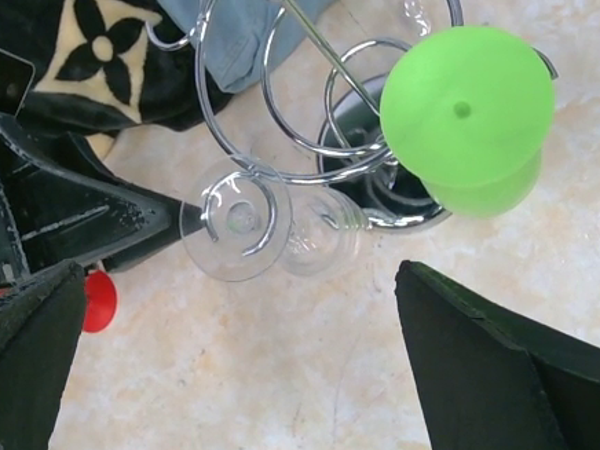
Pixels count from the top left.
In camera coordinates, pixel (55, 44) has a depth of 47.4 centimeters.
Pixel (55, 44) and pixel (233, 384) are 37.2 centimeters apart.
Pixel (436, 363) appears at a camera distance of 12.3 centimeters.
